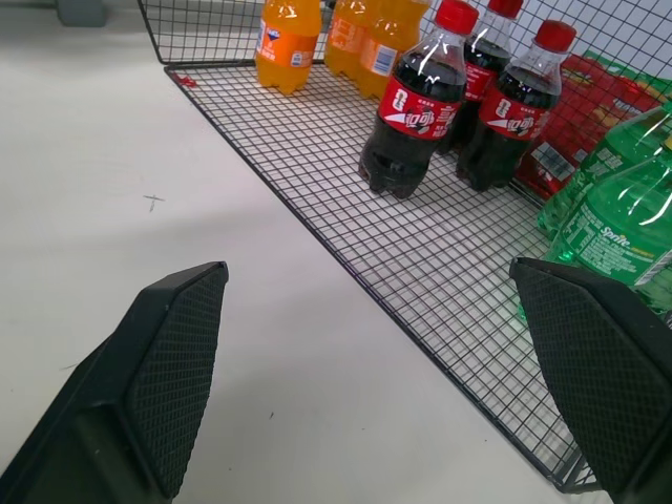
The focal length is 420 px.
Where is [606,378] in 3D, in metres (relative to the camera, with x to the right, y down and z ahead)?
(0.045, 0.021, 0.068)

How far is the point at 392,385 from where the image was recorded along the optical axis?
25.2 centimetres

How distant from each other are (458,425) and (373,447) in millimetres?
58

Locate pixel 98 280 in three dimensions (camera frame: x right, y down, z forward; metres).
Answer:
(-0.135, 0.017, 0.238)

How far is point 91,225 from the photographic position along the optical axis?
264mm

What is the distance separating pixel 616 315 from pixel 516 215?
40.1 centimetres

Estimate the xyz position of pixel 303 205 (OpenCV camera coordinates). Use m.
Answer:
(-0.023, -0.039, 0.344)

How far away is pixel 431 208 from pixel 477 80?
13.3 centimetres

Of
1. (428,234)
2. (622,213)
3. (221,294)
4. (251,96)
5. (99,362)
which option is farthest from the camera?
(251,96)

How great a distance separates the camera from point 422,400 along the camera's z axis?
25.1 cm

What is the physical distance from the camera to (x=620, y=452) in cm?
6.5

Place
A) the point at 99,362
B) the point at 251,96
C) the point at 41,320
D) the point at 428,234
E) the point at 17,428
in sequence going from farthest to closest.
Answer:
1. the point at 251,96
2. the point at 428,234
3. the point at 41,320
4. the point at 17,428
5. the point at 99,362

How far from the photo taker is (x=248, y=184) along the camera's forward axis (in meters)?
0.34

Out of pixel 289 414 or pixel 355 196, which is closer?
pixel 289 414

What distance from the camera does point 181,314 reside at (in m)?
0.07

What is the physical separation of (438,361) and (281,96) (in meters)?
0.34

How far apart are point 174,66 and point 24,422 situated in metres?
0.37

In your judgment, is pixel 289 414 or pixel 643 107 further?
pixel 643 107

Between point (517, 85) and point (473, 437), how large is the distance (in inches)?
11.56

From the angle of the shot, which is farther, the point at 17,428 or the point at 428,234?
the point at 428,234

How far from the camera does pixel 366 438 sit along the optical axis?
22.5 cm

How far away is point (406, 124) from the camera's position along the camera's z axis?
33.4 centimetres

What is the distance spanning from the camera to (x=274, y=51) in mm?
428
